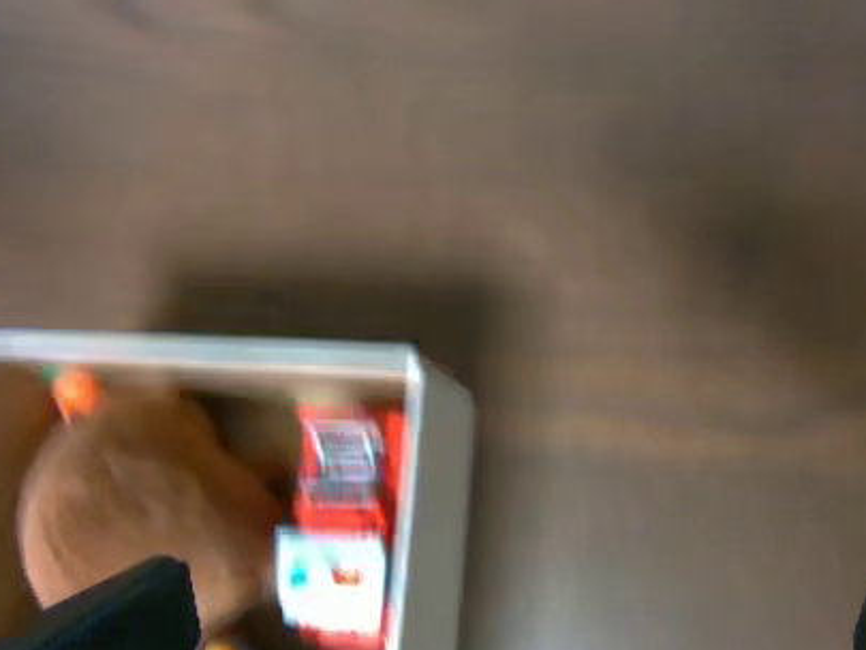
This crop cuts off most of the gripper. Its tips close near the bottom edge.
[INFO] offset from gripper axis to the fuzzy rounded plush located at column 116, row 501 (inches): 5.7 left, 3.0 down
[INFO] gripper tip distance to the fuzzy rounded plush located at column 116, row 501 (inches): 8.3
